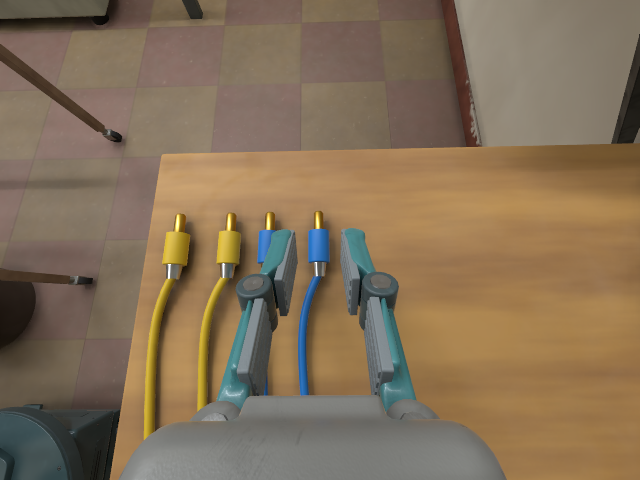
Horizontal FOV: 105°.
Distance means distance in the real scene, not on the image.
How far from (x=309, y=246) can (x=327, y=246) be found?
0.52 inches

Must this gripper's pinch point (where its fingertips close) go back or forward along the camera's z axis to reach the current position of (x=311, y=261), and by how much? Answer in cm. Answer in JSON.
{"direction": "forward", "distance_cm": 4.0}

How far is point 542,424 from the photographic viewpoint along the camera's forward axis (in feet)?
0.526

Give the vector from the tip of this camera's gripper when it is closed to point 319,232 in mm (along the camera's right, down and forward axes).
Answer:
(1, -17, 42)

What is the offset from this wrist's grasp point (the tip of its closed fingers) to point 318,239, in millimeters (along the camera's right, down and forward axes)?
(0, -12, 41)

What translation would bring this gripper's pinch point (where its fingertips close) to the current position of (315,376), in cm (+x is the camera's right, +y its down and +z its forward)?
(-0.2, 8.3, 3.4)

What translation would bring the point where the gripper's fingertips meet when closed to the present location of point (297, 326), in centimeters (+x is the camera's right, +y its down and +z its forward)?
(-1.6, 5.1, 4.2)

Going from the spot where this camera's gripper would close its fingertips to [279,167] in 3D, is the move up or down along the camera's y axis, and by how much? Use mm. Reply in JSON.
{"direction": "up", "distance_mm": 74}

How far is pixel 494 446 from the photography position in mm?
158

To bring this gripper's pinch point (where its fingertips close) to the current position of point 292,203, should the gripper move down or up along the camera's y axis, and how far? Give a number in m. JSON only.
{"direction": "up", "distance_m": 0.042}

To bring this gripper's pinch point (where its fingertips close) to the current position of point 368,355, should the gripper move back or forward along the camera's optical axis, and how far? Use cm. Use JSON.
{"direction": "back", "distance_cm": 4.1}

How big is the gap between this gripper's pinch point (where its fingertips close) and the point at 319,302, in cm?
5.7

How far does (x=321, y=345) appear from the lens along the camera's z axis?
17.4 cm

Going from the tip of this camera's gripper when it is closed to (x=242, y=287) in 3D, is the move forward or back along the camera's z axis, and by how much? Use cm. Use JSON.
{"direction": "back", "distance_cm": 3.6}

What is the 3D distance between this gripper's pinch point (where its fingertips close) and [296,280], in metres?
0.056

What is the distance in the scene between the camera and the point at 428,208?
0.647 ft

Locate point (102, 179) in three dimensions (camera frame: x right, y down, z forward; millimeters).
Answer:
(-914, -254, 1025)

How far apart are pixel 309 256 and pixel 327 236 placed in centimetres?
2.0

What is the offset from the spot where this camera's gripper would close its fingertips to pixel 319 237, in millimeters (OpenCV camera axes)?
(1, -13, 41)

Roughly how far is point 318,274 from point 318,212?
47 millimetres
